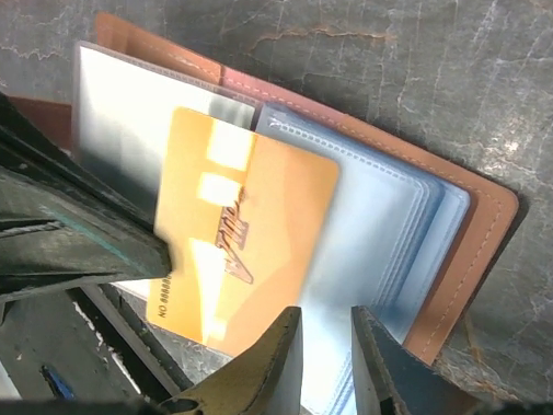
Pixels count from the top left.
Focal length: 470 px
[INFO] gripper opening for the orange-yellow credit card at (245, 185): 5 cm.
